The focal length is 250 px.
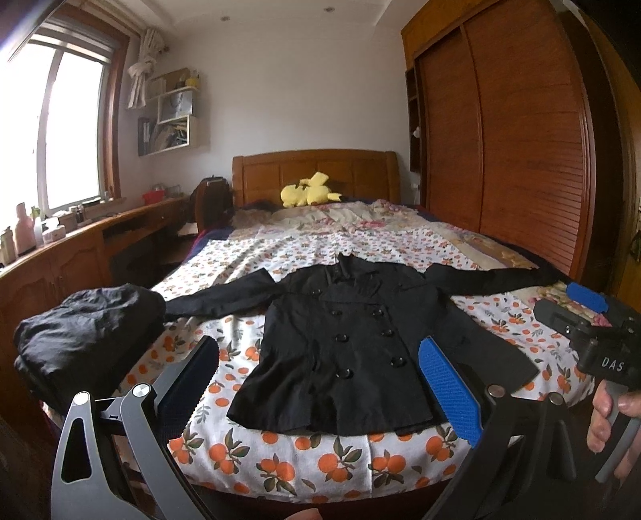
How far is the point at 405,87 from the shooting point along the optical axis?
1.859 m

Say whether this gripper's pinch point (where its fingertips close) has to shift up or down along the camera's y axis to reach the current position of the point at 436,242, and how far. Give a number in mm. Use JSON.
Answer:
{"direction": "up", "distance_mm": 158}

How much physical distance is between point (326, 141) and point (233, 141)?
0.864 metres

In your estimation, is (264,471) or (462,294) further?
(462,294)

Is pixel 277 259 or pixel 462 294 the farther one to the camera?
pixel 277 259

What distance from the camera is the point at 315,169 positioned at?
203.6 cm

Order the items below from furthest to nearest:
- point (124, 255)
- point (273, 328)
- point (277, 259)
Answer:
point (124, 255) → point (277, 259) → point (273, 328)

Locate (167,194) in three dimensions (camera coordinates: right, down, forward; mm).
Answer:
(-1470, -724, 1974)

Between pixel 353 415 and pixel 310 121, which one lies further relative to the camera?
pixel 310 121

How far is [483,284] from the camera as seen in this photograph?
62.4 centimetres

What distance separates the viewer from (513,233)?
0.916 m

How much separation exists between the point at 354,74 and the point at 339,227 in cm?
166.9

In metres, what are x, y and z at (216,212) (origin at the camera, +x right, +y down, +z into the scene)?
(-0.722, -0.396, 1.593)

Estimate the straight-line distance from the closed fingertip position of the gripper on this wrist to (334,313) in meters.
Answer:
0.459

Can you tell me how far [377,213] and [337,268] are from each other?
1.121 metres

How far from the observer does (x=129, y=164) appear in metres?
1.541

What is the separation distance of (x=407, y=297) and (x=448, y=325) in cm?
17.3

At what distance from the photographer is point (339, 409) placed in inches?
12.39

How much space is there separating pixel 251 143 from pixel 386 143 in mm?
1268

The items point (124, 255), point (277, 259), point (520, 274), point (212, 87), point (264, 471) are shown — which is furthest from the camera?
point (212, 87)

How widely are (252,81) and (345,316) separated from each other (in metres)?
2.314

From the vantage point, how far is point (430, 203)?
1787 mm

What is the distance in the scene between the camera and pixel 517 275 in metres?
0.617

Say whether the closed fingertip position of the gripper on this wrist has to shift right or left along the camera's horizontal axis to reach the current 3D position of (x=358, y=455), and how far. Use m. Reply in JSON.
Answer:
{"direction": "right", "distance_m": 0.049}

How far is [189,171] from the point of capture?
6.564ft

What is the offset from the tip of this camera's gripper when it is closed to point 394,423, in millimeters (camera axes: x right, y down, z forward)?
(99, 169, 140)

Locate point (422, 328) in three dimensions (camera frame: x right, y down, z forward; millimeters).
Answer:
(214, 124, 473)
